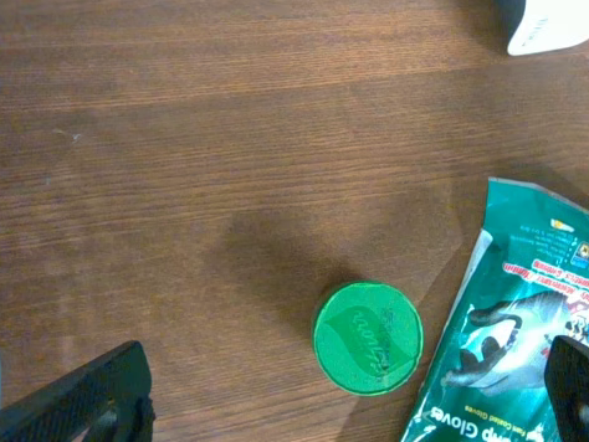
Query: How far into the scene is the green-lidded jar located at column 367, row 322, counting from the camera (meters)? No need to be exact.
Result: Estimated at 0.24 m.
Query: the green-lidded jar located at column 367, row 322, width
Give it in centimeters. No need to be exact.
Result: Somewhere near 7 cm.
